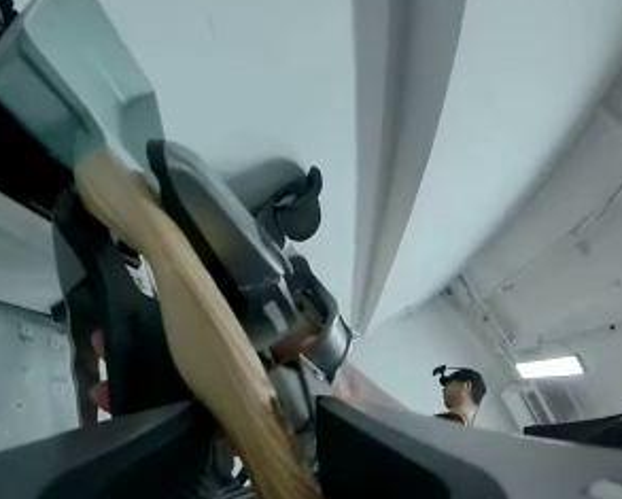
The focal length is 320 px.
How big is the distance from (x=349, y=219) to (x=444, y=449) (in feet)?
4.561

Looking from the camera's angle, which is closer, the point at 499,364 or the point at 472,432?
the point at 472,432

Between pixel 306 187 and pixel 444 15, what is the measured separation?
20.13 inches

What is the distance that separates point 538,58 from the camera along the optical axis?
804mm

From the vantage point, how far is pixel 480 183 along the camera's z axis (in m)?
1.497

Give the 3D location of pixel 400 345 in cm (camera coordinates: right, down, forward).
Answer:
(125.9, 132.8, 436.5)

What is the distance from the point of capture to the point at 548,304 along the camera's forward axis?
3.005 metres

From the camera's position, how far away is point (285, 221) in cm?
87.0

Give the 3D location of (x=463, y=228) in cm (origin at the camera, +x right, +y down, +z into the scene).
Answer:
(104.6, -14.2, 211.8)

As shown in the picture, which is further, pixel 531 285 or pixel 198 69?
pixel 531 285

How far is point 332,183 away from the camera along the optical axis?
1115mm

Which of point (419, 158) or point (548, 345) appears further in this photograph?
point (548, 345)

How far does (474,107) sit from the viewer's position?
2.761ft

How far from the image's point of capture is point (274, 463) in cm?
8.1

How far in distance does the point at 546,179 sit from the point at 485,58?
7.454ft

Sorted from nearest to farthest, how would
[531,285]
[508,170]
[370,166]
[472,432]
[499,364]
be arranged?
[472,432] < [370,166] < [508,170] < [531,285] < [499,364]

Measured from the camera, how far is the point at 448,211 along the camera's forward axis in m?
1.569

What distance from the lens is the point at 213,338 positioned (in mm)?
90

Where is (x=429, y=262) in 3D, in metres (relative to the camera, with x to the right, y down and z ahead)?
(0.907, 0.098, 2.406)

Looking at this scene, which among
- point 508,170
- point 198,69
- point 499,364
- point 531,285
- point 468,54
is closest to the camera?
point 198,69

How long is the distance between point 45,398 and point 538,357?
15.050ft

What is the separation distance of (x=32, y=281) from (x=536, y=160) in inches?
90.69

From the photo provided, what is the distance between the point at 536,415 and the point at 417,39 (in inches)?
186.55
